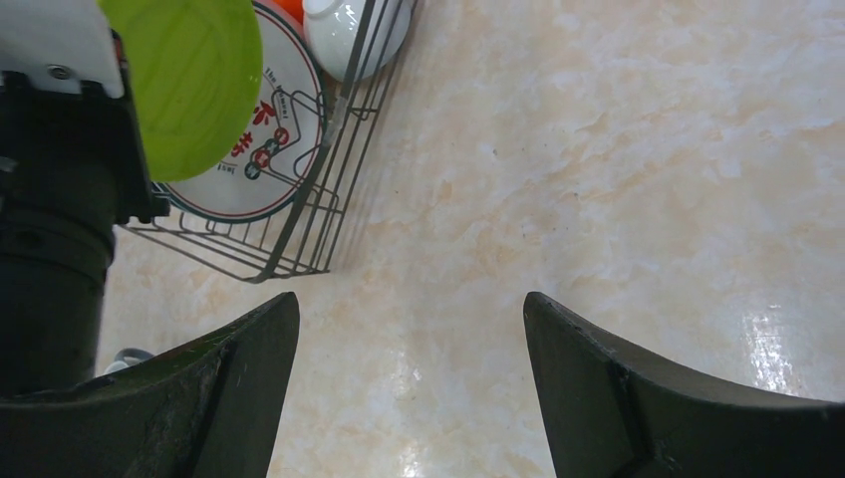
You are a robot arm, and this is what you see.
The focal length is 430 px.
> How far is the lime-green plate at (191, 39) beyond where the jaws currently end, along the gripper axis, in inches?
8 in
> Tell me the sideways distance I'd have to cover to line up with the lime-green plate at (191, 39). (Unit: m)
0.15 m to the left
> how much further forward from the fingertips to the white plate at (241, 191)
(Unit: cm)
23 cm
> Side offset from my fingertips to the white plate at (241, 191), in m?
0.17 m to the left
